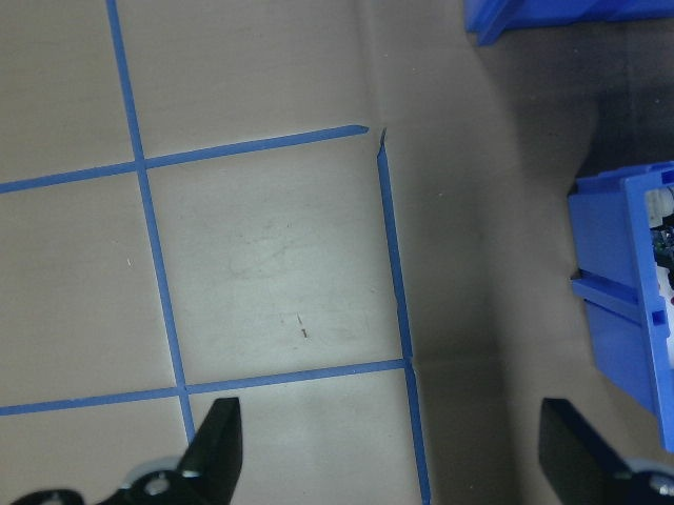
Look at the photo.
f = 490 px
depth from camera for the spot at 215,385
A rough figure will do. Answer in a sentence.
Measured from the camera, the spot at 215,385 is 515 mm away.
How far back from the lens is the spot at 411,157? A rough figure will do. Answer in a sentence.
Along the camera's viewing axis, the spot at 411,157 is 476 mm out.
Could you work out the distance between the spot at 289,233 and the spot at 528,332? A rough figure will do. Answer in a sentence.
The Euclidean distance from the spot at 289,233 to the spot at 528,332 measures 260 mm.
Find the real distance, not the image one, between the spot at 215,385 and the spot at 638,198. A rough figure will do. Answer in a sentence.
Between the spot at 215,385 and the spot at 638,198, the distance is 422 mm.
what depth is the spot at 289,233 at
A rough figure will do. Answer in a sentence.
The camera is separated from the spot at 289,233 by 492 mm.
